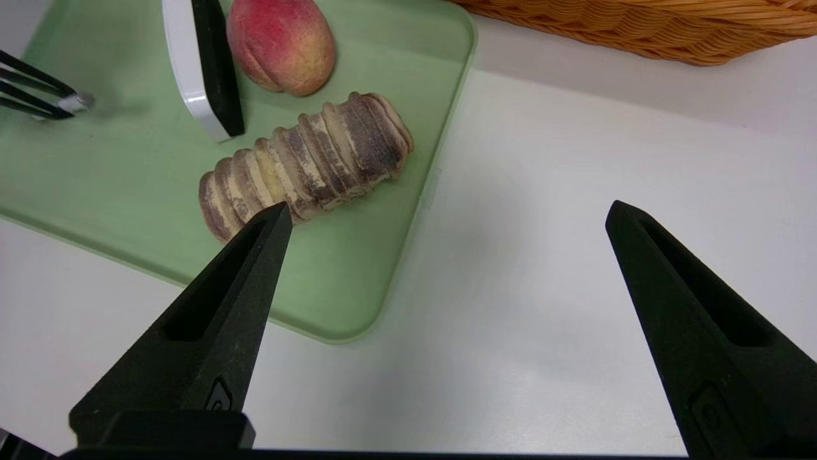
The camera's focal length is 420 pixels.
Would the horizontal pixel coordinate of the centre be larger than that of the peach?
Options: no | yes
yes
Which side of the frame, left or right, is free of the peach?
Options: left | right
right
